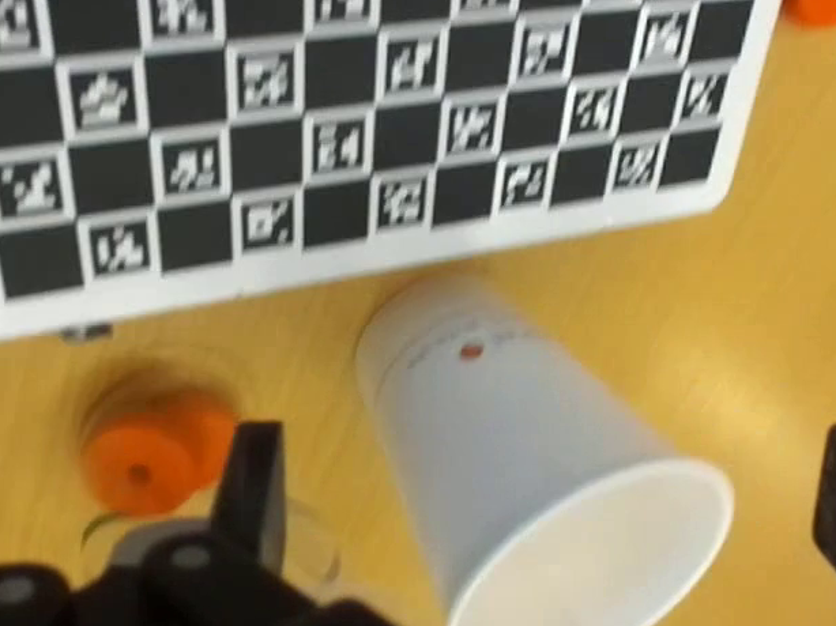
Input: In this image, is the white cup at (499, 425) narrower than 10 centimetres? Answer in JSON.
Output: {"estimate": true}
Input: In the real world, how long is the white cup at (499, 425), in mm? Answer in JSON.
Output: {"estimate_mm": 116}
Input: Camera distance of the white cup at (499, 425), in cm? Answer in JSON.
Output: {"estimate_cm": 27.0}
